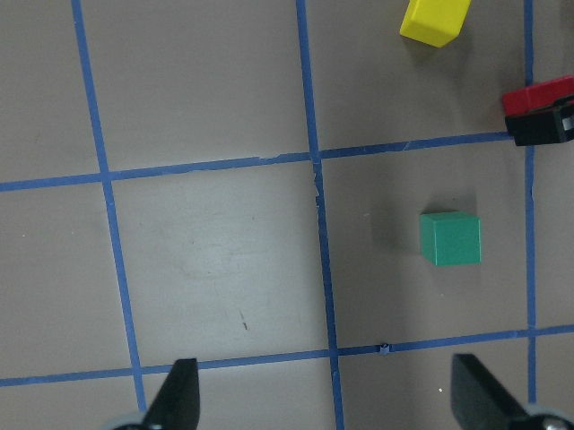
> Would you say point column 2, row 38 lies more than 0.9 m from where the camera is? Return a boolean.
false
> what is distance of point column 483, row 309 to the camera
0.498 m
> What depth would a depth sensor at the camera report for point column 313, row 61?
0.455 m
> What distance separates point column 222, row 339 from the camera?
0.504 m
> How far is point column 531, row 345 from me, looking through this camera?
0.505 m
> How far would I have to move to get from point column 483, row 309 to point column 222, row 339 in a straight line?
0.316 m
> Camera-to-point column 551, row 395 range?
0.515 m
